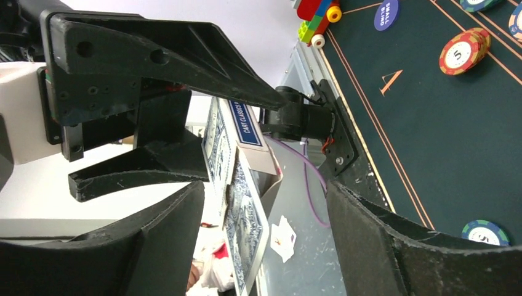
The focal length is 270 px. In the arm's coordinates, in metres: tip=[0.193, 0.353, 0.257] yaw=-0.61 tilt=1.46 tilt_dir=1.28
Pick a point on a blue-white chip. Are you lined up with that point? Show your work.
Blue-white chip: pixel (482, 231)
Where the gripper would land if it went straight down: (262, 198)
Offset right in the image ≈ -0.034 m, ignoring height (the point only appears right of the landing spot because of the viewpoint)
Offset up in the image ≈ -0.003 m
Image right, in the arm's axes = (cos(yaw), sin(yaw)) = (cos(-0.61), sin(-0.61)) = (0.820, -0.573)
Image up, in the arm's axes = (-sin(yaw), cos(yaw)) = (0.573, 0.820)
Move = offset right × image right + offset up × image up = -0.034 × (0.820, -0.573) + (-0.003) × (0.573, 0.820) = (-0.030, 0.017) m
Goal = tip + move = (0.193, 0.353) + (-0.030, 0.017) = (0.163, 0.370) m
Distance to move = √((-0.030)² + 0.017²) = 0.034 m
Lined up (within 0.02 m)? 0.034 ≥ 0.02, so no
